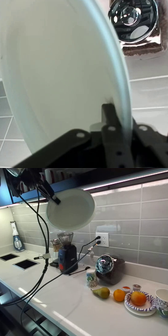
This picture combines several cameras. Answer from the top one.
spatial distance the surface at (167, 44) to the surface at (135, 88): 16 cm
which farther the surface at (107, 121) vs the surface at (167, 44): the surface at (167, 44)
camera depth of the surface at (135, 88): 70 cm
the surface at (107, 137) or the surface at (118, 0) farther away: the surface at (118, 0)
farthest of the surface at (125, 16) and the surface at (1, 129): the surface at (1, 129)
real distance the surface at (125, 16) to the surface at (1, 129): 64 cm
